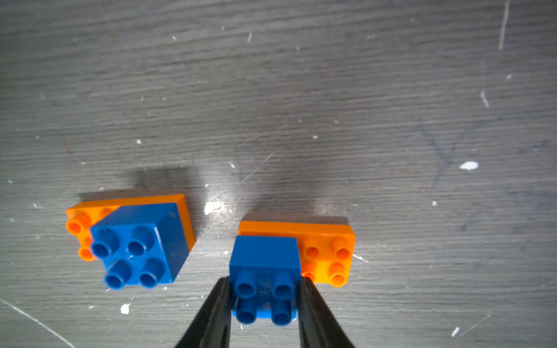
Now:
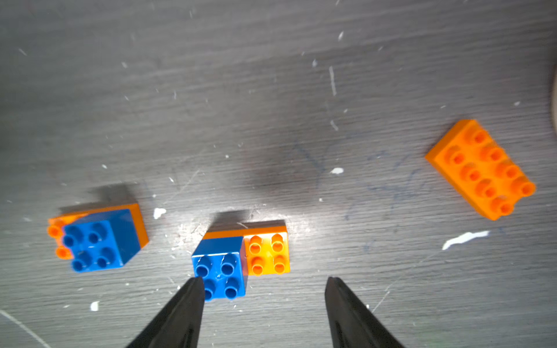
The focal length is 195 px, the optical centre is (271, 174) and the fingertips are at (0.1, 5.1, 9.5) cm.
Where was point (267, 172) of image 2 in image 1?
[368, 162]
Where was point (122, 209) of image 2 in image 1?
[166, 202]
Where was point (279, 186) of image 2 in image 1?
[382, 181]
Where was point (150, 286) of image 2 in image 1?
[193, 292]
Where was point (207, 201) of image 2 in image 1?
[279, 197]
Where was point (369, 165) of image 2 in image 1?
[517, 160]
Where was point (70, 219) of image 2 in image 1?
[94, 211]
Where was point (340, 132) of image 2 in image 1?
[490, 111]
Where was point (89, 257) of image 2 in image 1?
[126, 269]
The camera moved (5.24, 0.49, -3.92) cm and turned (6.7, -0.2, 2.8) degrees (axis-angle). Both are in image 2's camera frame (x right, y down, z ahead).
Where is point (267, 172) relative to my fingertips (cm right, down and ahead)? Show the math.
In image 1: (368, 162)
Lens distortion: small
Corrected for the turn = (368, 162) rotated by (-6.7, 0.2, -2.8) degrees = (369, 180)
Disparity in x = 369 − 267 = 102 px
Pixels from centre = 369 − 271 = 98 px
Depth = (focal length × move right − pixels from centre × move ahead) / disparity = (195 × 5.24 − 98 × (-3.92)) / 102 = (1021.8 − (-384.16)) / 102 = 1405.96 / 102 = 13.8 cm
Right of the camera = (x − centre x) × depth / focal length = (267 − 271) × 13.8 / 195 = -0.3 cm
Down from the camera = (y − centre y) × depth / focal length = (172 − 174) × 13.8 / 195 = -0.1 cm
Offset = (right, down, depth) − fingertips = (-0.3, -0.1, 13.8) − (0.1, 5.1, 9.5) = (-0.4, -5.2, 4.3) cm
Between the fingers? no
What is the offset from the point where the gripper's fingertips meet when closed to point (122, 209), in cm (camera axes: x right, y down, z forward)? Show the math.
In image 1: (166, 202)
Lens distortion: small
Corrected for the turn = (166, 202) rotated by (-6.7, 0.2, -2.8) degrees = (166, 231)
Disparity in x = 166 − 122 = 44 px
Pixels from centre = 166 − 271 = -105 px
Depth = (focal length × move right − pixels from centre × move ahead) / disparity = (195 × 5.24 − (-105) × (-3.92)) / 44 = (1021.8 − 411.6) / 44 = 610.2 / 44 = 13.9 cm
Right of the camera ≈ -10.6 cm
Down from the camera ≈ 2.3 cm
Offset = (right, down, depth) − fingertips = (-10.6, 2.3, 13.9) − (0.1, 5.1, 9.5) = (-10.7, -2.8, 4.4) cm
Between the fingers? no
